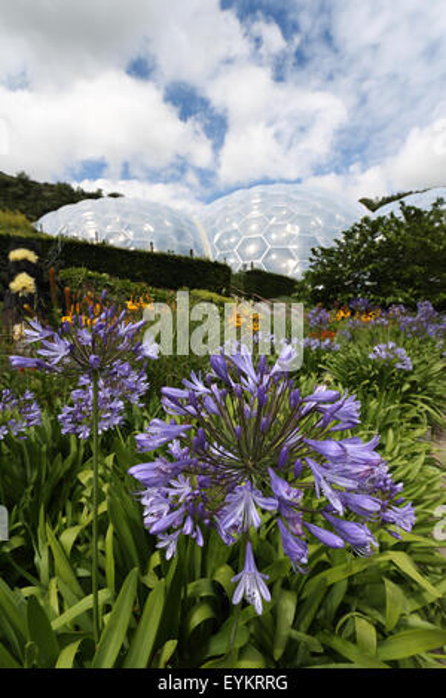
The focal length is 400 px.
Say the depth of the green flower stem at [95, 505]. 0.475 metres.
Depth reading at the green strap-shaped leaf at [116, 624]? 0.507 metres.
How much further from the camera does the spot at [101, 343] appear to be than the spot at [260, 444]? 0.147 metres.
Guess how far the spot at [247, 459] is from the lens. 0.447 metres.
In this picture, how far from the camera is the spot at [243, 470]? 0.451 metres.
Not the pixel distance, the real one: how far is the green strap-shaped leaf at [116, 624] from the green flower stem at [95, 505]? 0.169 metres.
